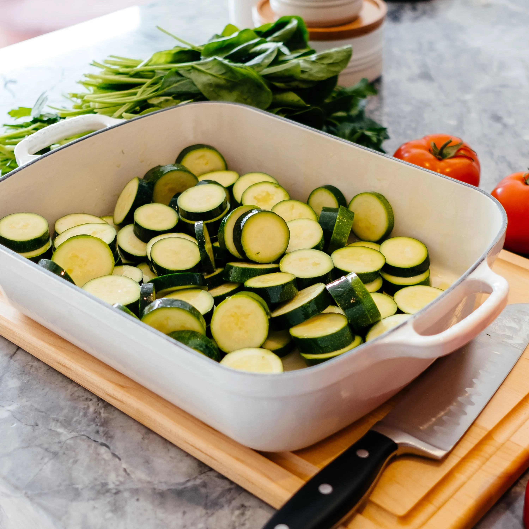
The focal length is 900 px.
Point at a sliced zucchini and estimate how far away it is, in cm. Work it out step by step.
Location: (173, 316)
Edges: (143, 311), (205, 322)
Size in the image = √((205 - 143)² + (322 - 311)²) = 63 px
Real size ≈ 4.5 cm
Depth = focal length · real size / size in the image = 900 · 4.5 / 63 = 64.3 cm
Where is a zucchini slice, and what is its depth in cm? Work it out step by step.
Location: (253, 361)
Edges: (222, 358), (282, 363)
Size in the image = √((282 - 222)² + (363 - 358)²) = 60 px
Real size ≈ 4.1 cm
Depth = focal length · real size / size in the image = 900 · 4.1 / 60 = 61.5 cm
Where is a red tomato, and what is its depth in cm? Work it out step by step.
Location: (443, 157)
Edges: (400, 145), (480, 167)
Size in the image = √((480 - 400)² + (167 - 145)²) = 83 px
Real size ≈ 8.9 cm
Depth = focal length · real size / size in the image = 900 · 8.9 / 83 = 96.5 cm
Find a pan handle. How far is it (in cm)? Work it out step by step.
Location: (461, 327)
Edges: (393, 349), (505, 281)
Size in the image = √((505 - 393)² + (349 - 281)²) = 131 px
Real size ≈ 8.4 cm
Depth = focal length · real size / size in the image = 900 · 8.4 / 131 = 57.7 cm
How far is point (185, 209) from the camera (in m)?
0.796
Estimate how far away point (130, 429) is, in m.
0.670
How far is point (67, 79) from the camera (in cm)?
122.2
